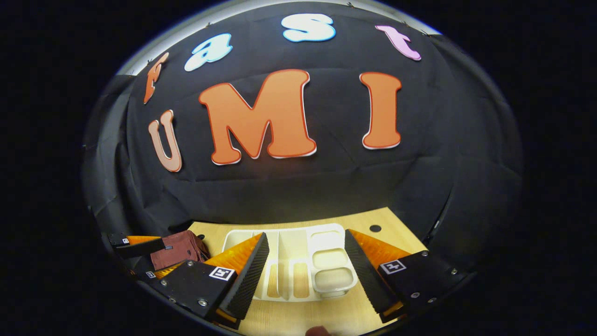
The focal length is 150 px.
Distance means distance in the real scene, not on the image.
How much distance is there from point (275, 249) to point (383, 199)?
0.50 meters

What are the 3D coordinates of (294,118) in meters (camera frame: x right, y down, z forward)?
(-0.014, -0.169, 0.389)

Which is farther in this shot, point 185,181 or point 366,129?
point 185,181

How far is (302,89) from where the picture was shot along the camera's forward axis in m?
0.35

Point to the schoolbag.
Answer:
[179, 249]

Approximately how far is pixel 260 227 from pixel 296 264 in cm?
30.6

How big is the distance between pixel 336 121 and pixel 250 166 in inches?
12.28

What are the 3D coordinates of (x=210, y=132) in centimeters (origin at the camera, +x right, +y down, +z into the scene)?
(-29.7, -15.0, 42.1)

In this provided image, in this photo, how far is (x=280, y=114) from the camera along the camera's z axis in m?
0.39

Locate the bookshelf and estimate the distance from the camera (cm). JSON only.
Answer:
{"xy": [294, 245], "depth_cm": 41.0}

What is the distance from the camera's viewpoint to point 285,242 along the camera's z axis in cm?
40.6

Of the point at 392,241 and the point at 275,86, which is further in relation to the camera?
the point at 392,241

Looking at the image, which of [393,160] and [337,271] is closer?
[337,271]

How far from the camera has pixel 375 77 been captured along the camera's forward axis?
0.32m

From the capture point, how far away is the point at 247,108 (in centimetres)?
38.1

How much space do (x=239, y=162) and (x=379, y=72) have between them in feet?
1.85

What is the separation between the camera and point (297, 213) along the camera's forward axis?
621 mm

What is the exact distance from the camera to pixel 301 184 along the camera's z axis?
1.685 ft

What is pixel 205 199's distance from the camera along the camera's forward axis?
1.893ft
